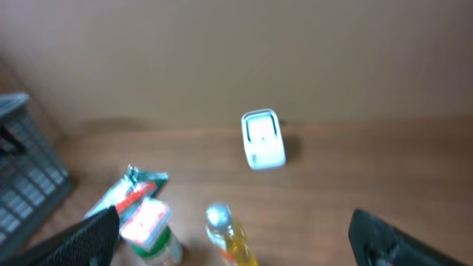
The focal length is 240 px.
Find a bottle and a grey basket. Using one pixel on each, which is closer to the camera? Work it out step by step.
Bottle: at (225, 232), depth ≈ 31.1 cm
Grey basket: at (35, 181), depth ≈ 60.7 cm
Depths: 31.1 < 60.7
Closer to the camera: bottle
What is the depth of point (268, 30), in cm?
55.3
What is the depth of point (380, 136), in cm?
57.8
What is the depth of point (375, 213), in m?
0.428
